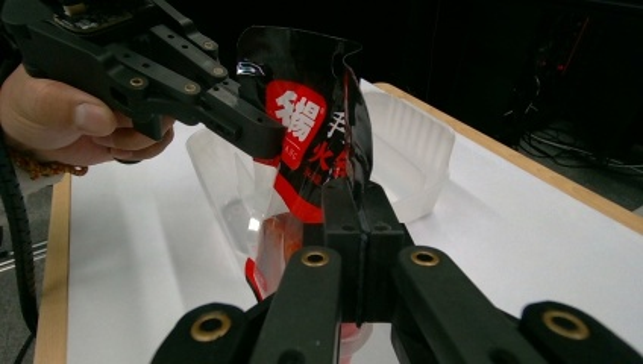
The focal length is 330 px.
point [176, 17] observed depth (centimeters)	18.3
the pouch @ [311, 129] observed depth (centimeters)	12.9
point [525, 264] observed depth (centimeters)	30.7
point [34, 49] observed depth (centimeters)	15.4
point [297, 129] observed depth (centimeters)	14.1
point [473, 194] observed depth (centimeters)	38.4
